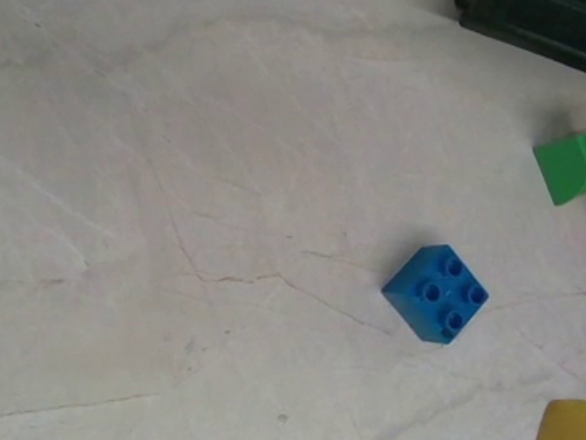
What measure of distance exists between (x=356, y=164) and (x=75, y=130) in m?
0.129

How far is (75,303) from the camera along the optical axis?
0.805 ft

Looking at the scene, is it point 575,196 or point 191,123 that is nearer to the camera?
point 191,123

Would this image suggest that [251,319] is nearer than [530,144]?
Yes

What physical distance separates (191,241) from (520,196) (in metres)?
0.172

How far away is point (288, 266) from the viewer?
0.283 metres

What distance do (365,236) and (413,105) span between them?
7.1 centimetres

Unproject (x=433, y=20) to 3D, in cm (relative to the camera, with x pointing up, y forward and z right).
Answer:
(10.1, 32.7, 7.0)

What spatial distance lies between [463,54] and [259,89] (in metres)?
0.114

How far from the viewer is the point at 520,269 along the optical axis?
0.331 metres

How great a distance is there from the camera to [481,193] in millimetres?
327

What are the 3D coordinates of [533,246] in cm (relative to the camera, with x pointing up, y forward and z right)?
(-1.3, 33.5, 11.9)

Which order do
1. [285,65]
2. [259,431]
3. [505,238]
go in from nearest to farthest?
[259,431]
[285,65]
[505,238]

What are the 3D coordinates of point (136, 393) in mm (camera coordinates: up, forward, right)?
(-70, 251, -63)

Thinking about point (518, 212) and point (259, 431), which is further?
point (518, 212)

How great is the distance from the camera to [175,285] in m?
0.262

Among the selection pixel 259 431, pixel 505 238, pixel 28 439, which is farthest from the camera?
pixel 505 238

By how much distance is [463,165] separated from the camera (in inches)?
12.78

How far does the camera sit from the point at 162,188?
26.4 cm

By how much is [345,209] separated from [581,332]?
142mm

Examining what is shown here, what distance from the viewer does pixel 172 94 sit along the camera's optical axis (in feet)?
0.885

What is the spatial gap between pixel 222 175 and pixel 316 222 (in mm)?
48

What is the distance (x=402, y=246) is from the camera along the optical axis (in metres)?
0.306
